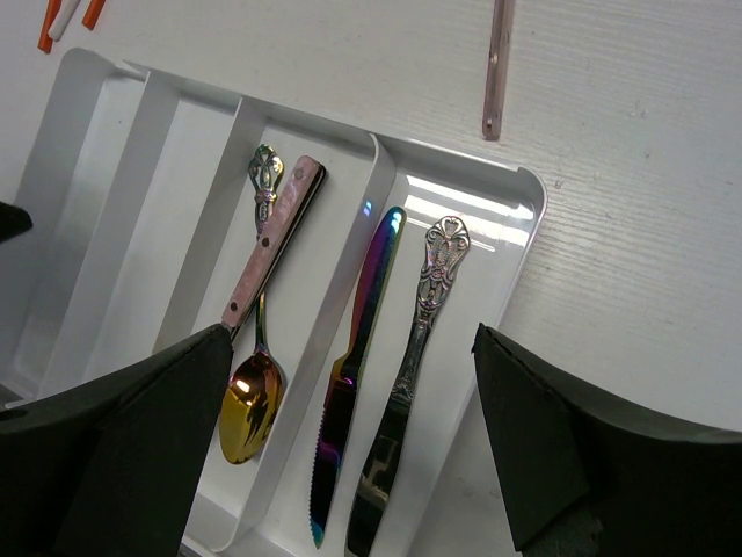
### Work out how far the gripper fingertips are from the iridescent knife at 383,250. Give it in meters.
0.136

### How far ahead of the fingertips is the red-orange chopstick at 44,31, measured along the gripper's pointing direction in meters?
0.325

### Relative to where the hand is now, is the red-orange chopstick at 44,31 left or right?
left

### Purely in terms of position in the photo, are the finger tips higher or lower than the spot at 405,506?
higher

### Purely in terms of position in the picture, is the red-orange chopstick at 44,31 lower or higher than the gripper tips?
higher

